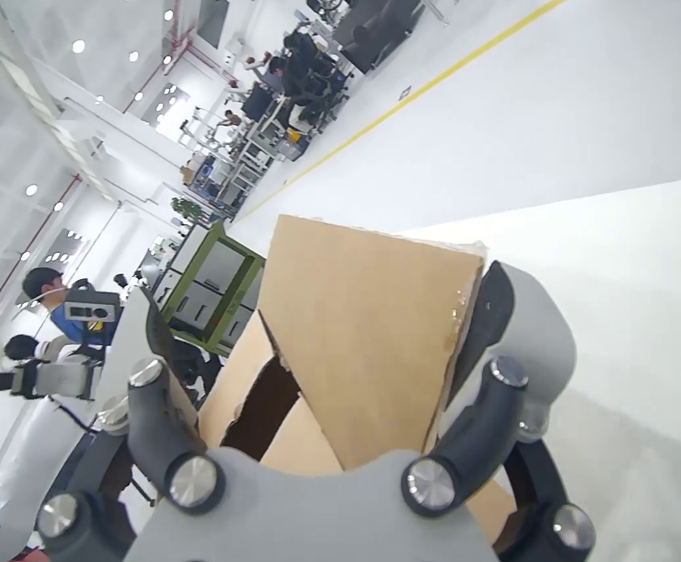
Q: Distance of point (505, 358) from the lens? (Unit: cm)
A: The distance between the lens and point (505, 358) is 7.8 centimeters.
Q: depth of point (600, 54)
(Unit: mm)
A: Point (600, 54) sits 1127 millimeters from the camera.
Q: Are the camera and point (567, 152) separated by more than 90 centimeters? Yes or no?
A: Yes
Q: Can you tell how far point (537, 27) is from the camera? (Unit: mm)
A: In camera coordinates, point (537, 27) has a depth of 1527 millimeters.
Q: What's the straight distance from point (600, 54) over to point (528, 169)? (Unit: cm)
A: The distance from point (600, 54) to point (528, 169) is 54.0 centimeters.
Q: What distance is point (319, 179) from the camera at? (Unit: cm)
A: Along the camera's viewing axis, point (319, 179) is 344.6 centimeters out.
